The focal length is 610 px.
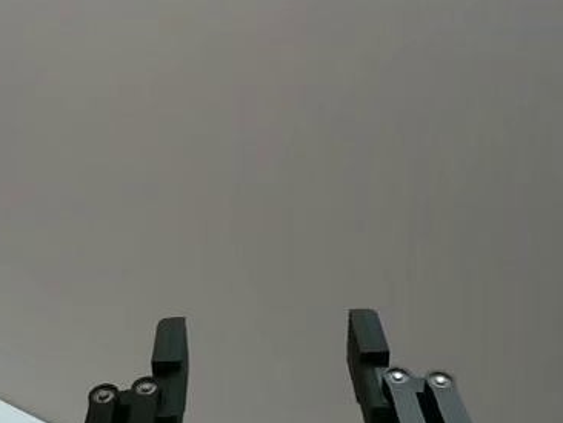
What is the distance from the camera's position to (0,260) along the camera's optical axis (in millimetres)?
503

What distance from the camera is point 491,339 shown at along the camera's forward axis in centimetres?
35.7

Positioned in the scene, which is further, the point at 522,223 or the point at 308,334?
the point at 308,334

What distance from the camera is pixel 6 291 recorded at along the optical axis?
50.2 cm

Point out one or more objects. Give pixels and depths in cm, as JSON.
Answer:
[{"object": "bare wall", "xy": [257, 19], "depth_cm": 39.9}]

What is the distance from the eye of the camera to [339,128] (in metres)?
0.384

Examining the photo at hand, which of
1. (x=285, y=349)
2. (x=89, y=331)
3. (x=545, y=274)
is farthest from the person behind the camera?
(x=89, y=331)

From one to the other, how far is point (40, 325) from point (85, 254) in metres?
0.076

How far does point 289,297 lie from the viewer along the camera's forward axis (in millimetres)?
405

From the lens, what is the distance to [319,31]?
1.258 feet

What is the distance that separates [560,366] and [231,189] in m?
0.223

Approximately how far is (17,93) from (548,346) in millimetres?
425

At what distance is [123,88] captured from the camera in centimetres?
44.4

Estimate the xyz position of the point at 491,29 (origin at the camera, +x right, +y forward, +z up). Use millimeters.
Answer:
(120, 344, 104)

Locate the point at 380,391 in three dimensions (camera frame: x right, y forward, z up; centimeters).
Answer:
(2.3, 14.6, -4.2)

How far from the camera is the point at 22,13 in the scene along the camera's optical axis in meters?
0.474

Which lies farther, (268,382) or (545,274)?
(268,382)

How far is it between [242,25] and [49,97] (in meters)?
0.176
